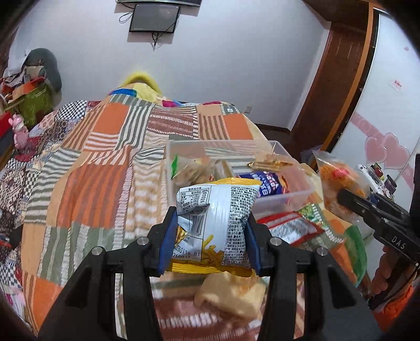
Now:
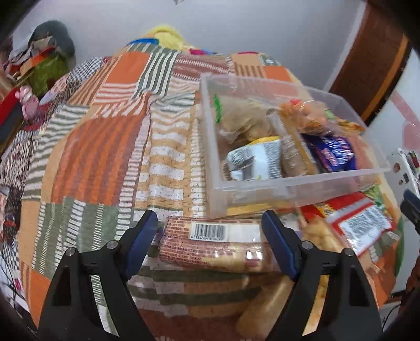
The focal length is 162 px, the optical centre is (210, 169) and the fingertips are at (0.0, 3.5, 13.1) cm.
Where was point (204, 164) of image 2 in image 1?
[168, 202]
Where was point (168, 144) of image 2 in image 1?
[146, 189]
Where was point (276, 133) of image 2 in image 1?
[218, 177]
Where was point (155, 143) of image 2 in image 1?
[137, 188]
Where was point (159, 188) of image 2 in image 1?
[141, 217]
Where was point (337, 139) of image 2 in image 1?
[266, 175]
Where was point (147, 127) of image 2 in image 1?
[130, 175]
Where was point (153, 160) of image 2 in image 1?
[136, 199]
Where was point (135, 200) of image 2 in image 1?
[125, 225]
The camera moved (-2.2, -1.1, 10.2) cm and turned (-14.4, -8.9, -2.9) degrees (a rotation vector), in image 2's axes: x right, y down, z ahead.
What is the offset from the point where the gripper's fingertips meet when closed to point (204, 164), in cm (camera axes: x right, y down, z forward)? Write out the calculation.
In image 1: (168, 202)
Lens distortion: small
Without the rotation = (168, 202) rotated by (14.4, 8.9, 2.9) degrees = (194, 159)
Disparity in x = 194 − 204 = -10 px
Pixels from centre = 194 − 210 = -16 px
Depth = (focal length × move right − pixels from centre × move ahead) / disparity = (162 × (-2.2) − (-16) × 10.2) / (-10) = (-356.4 − (-163.2)) / (-10) = -193.2 / (-10) = 19.3 cm
Right of the camera = (x − centre x) × depth / focal length = (204 − 210) × 19.3 / 162 = -0.7 cm
Down from the camera = (y − centre y) × depth / focal length = (164 − 169) × 19.3 / 162 = -0.6 cm
From the fingertips = (right, down, depth) − fingertips = (-0.7, -0.6, 19.3) − (0.0, 3.5, 13.1) = (-0.7, -4.1, 6.2) cm
Would closing now pinch that exact spot? no
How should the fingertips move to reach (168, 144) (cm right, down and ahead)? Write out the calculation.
In image 1: (146, 189)
Lens distortion: small
Without the rotation = (146, 189) rotated by (14.4, 8.9, 2.9) degrees = (174, 146)
Disparity in x = 174 − 168 = 6 px, too small to triangulate
Depth by eye ≈ 18.4 cm
Right of the camera = (x − centre x) × depth / focal length = (168 − 210) × 18.4 / 162 = -4.8 cm
Down from the camera = (y − centre y) × depth / focal length = (144 − 169) × 18.4 / 162 = -2.8 cm
From the fingertips = (right, down, depth) − fingertips = (-4.8, -2.8, 18.4) − (0.0, 3.5, 13.1) = (-4.8, -6.3, 5.3) cm
Would closing now pinch that exact spot? no
